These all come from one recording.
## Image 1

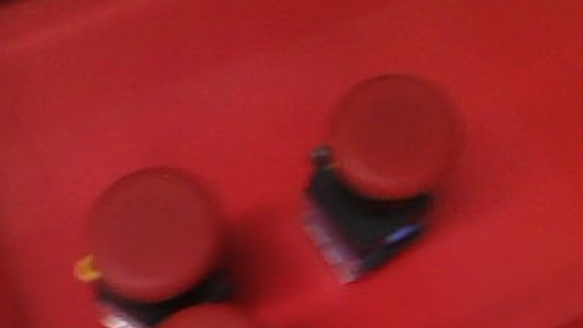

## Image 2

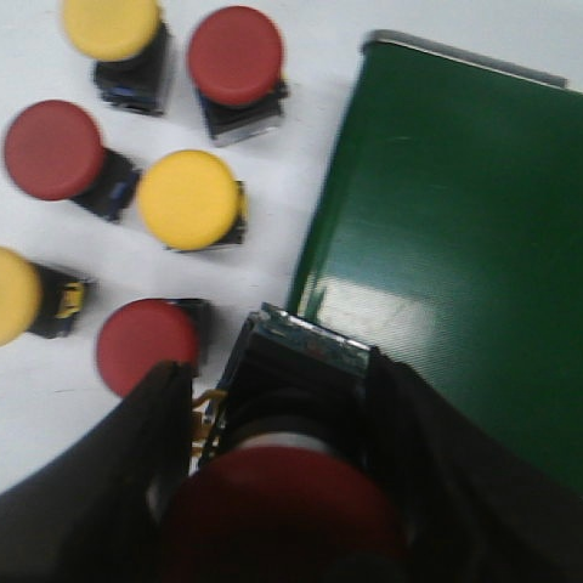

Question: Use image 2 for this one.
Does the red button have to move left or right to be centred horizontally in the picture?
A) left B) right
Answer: B) right

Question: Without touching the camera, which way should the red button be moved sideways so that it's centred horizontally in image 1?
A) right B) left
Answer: B) left

